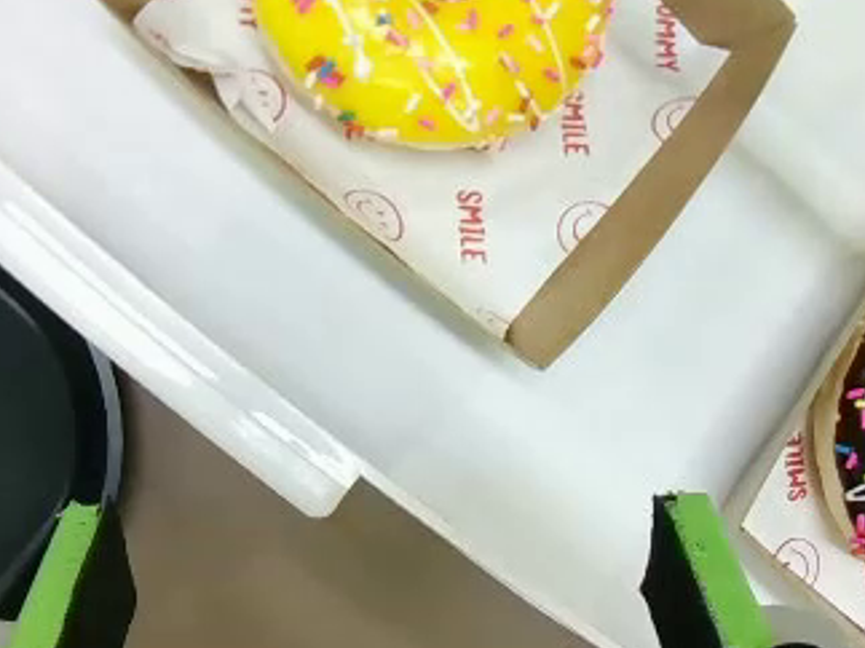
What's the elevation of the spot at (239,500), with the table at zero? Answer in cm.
0.0
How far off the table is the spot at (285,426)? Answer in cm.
2.4
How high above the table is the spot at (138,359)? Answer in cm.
2.6
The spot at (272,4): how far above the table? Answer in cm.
3.1
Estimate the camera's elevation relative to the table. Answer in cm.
25.3
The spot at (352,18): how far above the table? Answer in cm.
4.1
